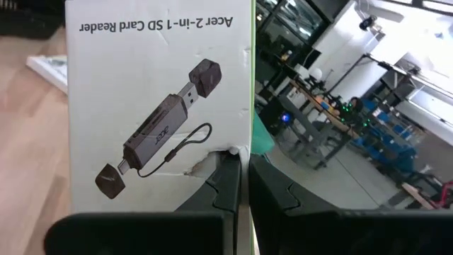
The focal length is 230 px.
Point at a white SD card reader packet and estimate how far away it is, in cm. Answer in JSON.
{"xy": [154, 117], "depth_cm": 10.2}
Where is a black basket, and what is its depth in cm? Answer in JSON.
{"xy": [32, 18], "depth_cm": 38.7}
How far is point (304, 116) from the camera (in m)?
3.455
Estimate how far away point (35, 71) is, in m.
0.343
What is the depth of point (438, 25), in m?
3.598
